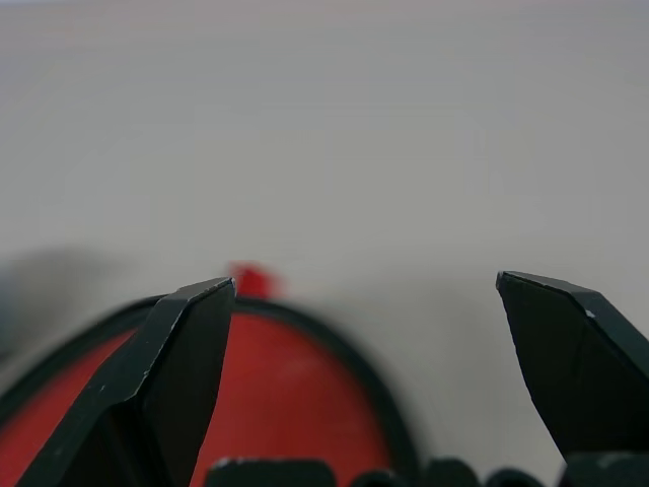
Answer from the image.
The distance from the camera to point <166, 325> comes out to 6.9 centimetres.
The distance between the lens and point <550, 323> is 8.0 centimetres.
Point <568, 451> lies at a distance from point <166, 325> of about 7.7 centimetres.
The distance from the camera to point <621, 378> is 6.2 centimetres.
Measured from the camera, point <370, 376> is 14.3 centimetres away.
